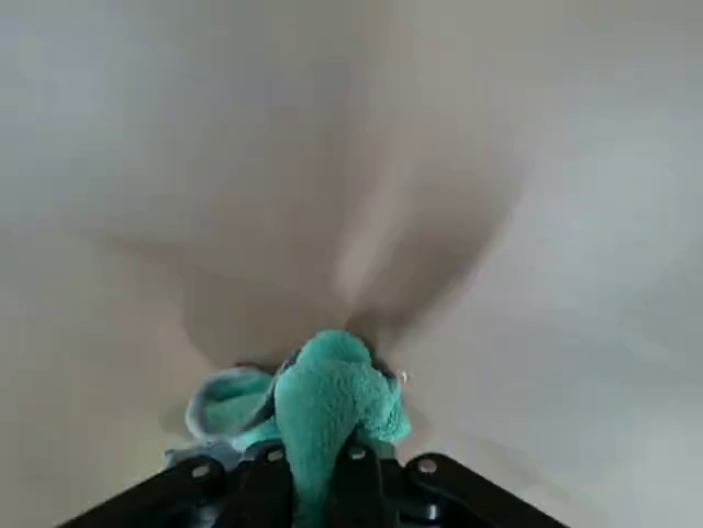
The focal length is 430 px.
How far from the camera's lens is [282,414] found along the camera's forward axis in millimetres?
115

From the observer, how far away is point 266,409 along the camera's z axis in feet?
0.454

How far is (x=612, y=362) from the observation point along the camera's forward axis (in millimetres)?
131

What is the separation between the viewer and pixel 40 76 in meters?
0.113

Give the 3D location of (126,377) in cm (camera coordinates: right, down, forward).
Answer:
(-10.2, 5.0, 19.0)

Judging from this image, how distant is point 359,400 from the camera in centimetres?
12.2

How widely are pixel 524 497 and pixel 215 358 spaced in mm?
145

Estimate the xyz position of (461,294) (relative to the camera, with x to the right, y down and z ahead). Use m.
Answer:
(0.033, 0.009, 0.127)

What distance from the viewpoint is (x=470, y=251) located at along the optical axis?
0.387ft

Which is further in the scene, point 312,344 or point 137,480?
point 137,480

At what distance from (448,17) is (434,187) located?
0.038 m

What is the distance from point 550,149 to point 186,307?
0.420 ft

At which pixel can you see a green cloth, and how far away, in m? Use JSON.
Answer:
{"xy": [330, 402], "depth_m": 0.115}

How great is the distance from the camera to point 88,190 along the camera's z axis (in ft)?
0.434

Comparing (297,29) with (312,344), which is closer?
(297,29)

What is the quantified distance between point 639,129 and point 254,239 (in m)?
0.103

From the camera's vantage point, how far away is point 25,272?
0.162 m
